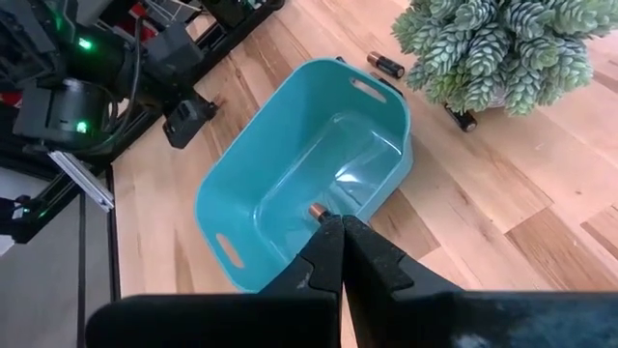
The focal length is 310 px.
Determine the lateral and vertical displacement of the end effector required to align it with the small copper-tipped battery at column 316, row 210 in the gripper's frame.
Left 1.0 cm, then down 9.4 cm
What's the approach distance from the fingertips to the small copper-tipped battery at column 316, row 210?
20.0 cm
